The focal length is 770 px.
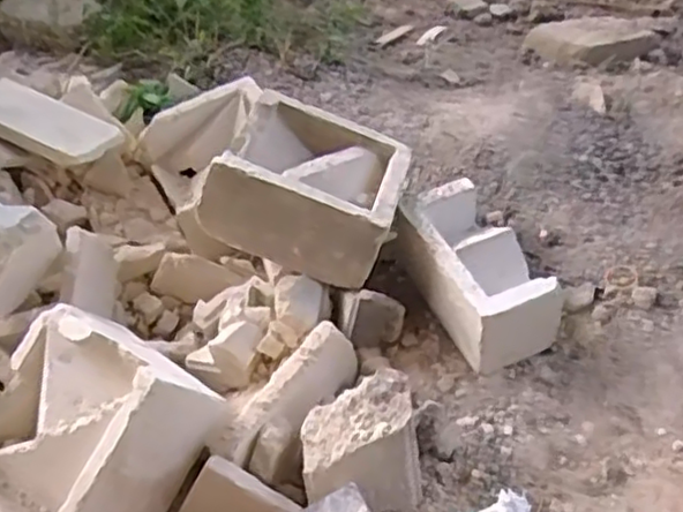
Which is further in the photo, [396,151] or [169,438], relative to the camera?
[396,151]

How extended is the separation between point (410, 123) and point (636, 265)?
406 millimetres

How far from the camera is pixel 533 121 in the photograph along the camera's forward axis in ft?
3.614

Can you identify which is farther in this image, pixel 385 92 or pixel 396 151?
pixel 385 92

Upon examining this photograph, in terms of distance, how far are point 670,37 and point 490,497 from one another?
114.9 cm

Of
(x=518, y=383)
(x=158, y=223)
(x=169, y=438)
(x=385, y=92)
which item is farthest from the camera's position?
(x=385, y=92)

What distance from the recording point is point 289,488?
743 mm

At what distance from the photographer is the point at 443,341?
86.7cm

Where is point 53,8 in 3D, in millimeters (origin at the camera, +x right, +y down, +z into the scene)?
(-497, -430, 1378)

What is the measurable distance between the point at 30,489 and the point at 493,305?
1.553ft

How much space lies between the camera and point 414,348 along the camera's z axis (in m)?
0.871

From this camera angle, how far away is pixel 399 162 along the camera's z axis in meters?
0.927

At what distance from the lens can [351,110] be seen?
1.164m

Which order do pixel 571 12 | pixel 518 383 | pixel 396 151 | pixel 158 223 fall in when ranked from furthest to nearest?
pixel 571 12, pixel 158 223, pixel 396 151, pixel 518 383

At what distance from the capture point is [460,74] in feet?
4.705

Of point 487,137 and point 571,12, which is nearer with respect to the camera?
point 487,137

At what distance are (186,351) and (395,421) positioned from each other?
0.889 feet

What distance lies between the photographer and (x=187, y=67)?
125.9 cm

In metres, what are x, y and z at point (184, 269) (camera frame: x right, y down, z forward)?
(-0.187, 0.016, 0.942)

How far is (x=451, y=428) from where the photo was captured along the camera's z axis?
787mm

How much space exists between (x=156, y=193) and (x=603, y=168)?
2.005 ft

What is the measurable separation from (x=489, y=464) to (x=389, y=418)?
128mm

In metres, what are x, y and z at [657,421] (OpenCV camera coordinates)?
(0.316, 0.166, 0.757)
